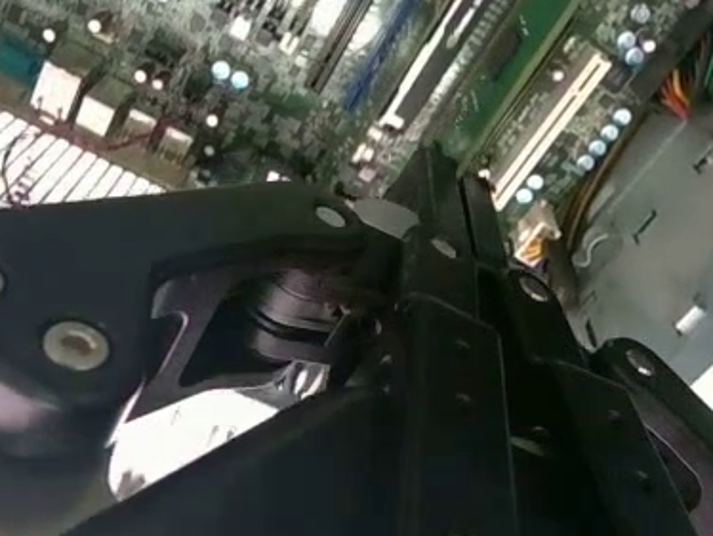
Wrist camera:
### what is distance of the point at <445, 519> to the camera
Reply in plain English.
It's 70 mm away.

### distance from camera to the point at <550, 222>? Reply in plain English.
Its depth is about 361 mm.

### The point at <386, 256> from the point at <675, 458>, distance? Reply in plain English.
Roughly 56 mm in a straight line.

### Could you tell me how far apart the point at <342, 428> and the point at <391, 418> really are? Reply in plain English.
I'd say 6 mm.

### What depth does the camera see the point at <614, 71> at? Reply in plain English.
Its depth is about 329 mm.

### How far is the point at <550, 222> to the point at <614, 71>? Reply in plain English.
~76 mm

### What is the distance between the camera and the point at <342, 428>? Reply in plain English.
Maybe 84 mm.

### What's the extra depth of the point at <386, 256> beyond the point at <675, 458>? Reply in plain English.
About 22 mm further away.

